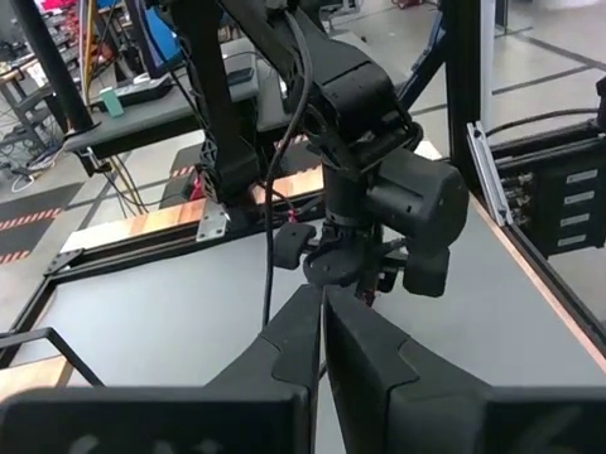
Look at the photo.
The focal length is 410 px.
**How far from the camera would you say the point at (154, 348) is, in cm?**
52.5

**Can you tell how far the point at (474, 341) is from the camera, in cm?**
43.1

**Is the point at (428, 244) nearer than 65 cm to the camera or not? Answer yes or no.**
Yes

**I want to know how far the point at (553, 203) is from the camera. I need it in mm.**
661

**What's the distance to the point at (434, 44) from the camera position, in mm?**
532

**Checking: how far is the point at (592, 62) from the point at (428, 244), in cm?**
301.8

